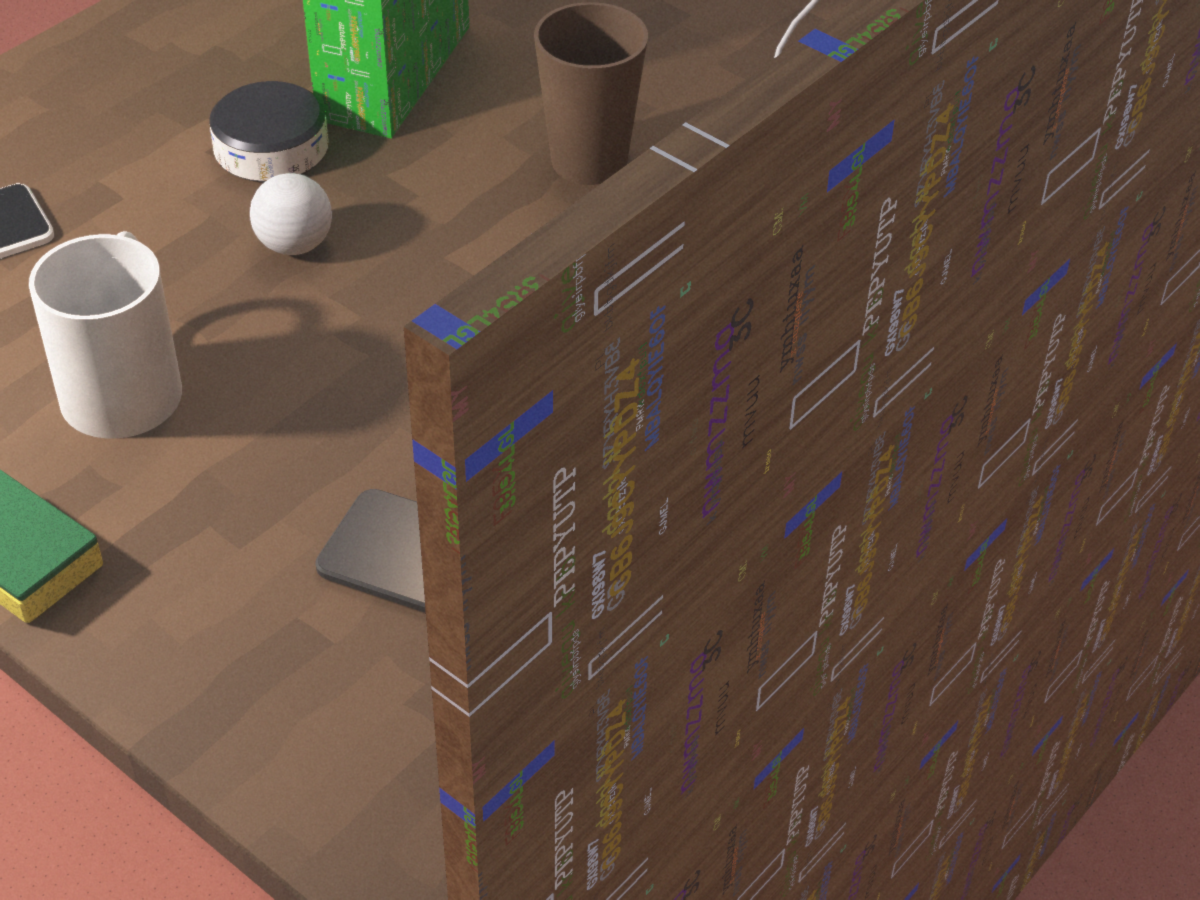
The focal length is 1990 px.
Operator: what is distance of the ball at 290,214 to the camera
(Unit: meters) Just the number.
Robot: 1.37
Operator: what is distance of the cup at 590,93 to the camera
(Unit: meters) Just the number.
Robot: 1.40
Operator: what is distance of the can at 268,130 to the camera
(Unit: meters) Just the number.
Robot: 1.45
